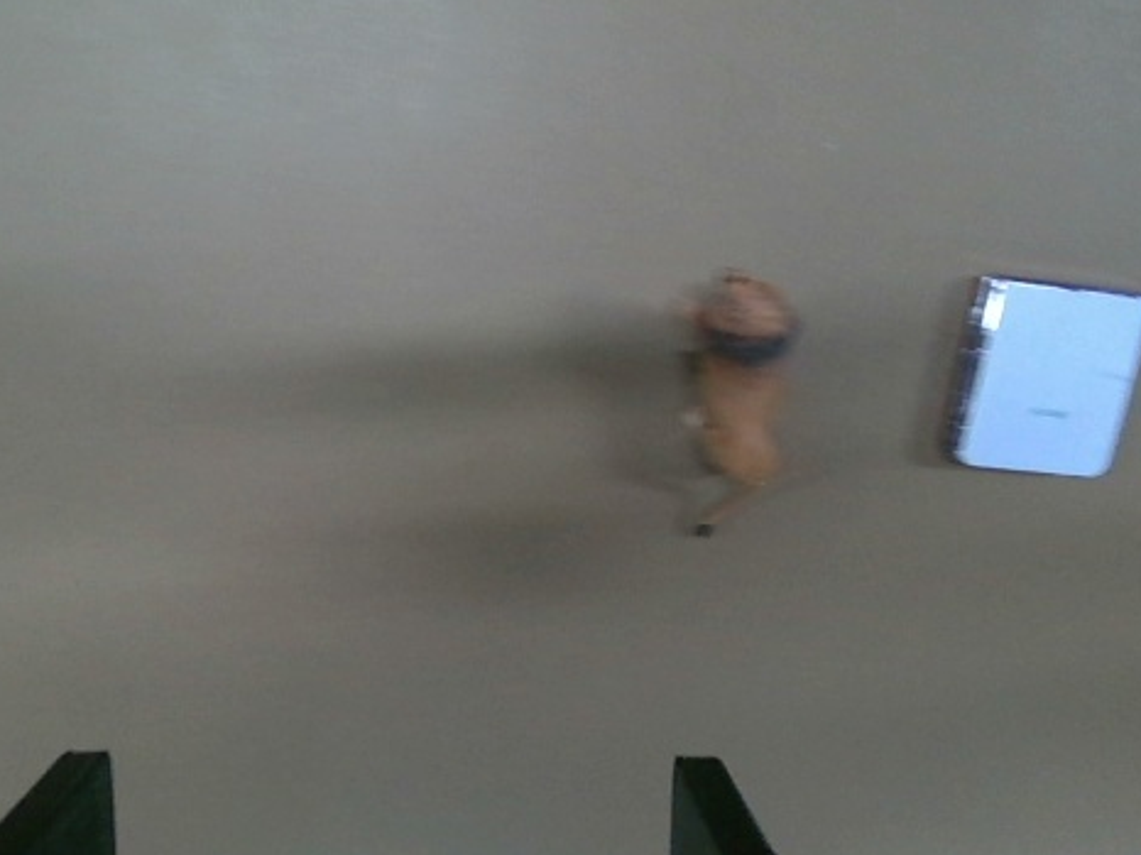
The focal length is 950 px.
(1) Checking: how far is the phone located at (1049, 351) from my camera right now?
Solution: Seen from the camera, the phone located at (1049, 351) lies at a depth of 42.5 centimetres.
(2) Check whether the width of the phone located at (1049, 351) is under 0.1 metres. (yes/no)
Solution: Yes
